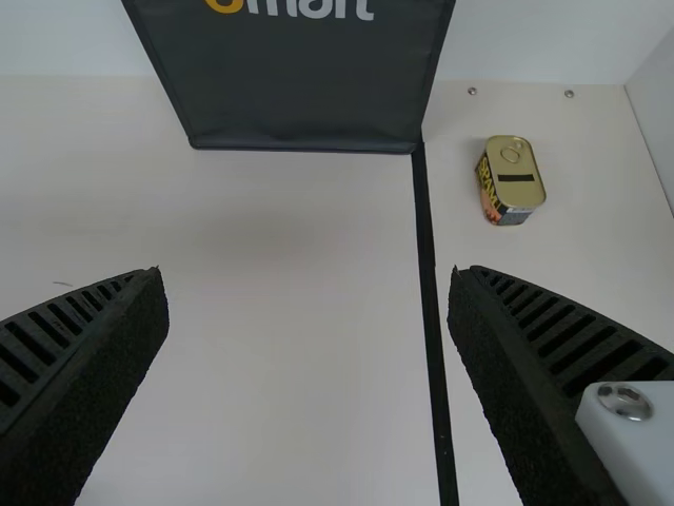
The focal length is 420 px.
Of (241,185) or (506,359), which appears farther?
(241,185)

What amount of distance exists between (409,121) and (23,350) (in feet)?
1.552

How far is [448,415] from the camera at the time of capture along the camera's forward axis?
1.336 ft

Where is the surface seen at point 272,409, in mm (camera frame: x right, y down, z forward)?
(-64, 154, 405)

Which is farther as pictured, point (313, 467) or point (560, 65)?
point (560, 65)

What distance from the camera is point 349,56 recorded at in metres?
0.413

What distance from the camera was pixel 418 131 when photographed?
508mm

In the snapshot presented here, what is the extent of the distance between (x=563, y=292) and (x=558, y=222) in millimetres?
92

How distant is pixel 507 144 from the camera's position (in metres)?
0.485

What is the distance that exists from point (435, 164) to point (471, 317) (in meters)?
0.463

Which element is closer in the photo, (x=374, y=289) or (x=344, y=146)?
(x=374, y=289)

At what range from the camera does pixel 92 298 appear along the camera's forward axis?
0.314ft

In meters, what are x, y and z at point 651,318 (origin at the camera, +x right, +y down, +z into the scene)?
(0.351, 0.074, 0.457)

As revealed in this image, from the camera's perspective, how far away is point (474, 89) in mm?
594

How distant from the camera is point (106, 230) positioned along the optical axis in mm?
482

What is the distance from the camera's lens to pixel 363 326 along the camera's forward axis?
0.443 m

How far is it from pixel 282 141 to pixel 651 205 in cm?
47.6

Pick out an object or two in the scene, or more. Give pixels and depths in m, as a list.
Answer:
- tin (513,180): 0.469 m
